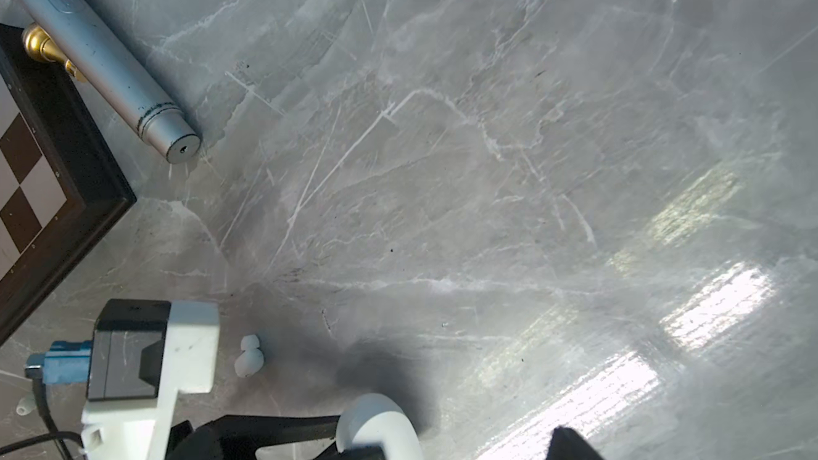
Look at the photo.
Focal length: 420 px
Question: If the brass knob were slid sideways to the farther side edge of the photo, which edge would it reach, left or right?
Answer: right

Question: Which side of the brass knob is its far side from the gripper, left or right, as the camera sees it?
Answer: left

